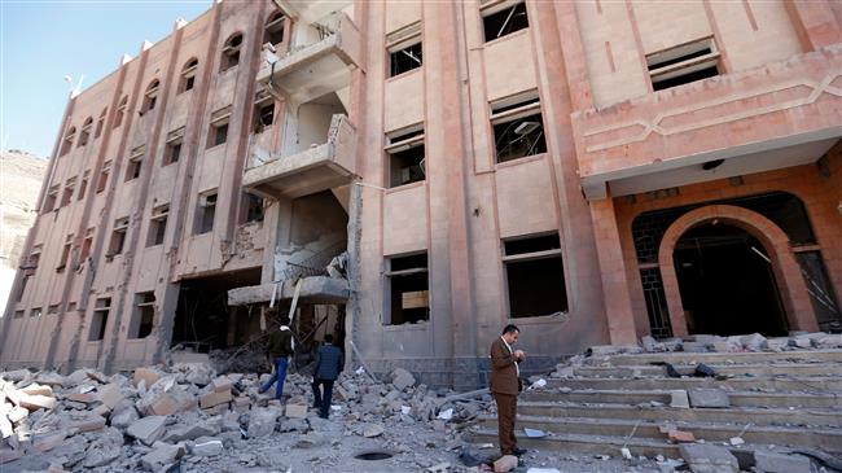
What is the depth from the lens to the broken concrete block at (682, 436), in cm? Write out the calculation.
Edges: (668, 435), (695, 438)
True span parallel to the image plane ≈ 32.5 cm
Span in pixels = √((695 − 668)² + (438 − 435)²) = 27 px
Focal length ≈ 410 px
Distance = focal length × true span ÷ span in pixels = 410 × 32.5 ÷ 27 = 493.5 cm
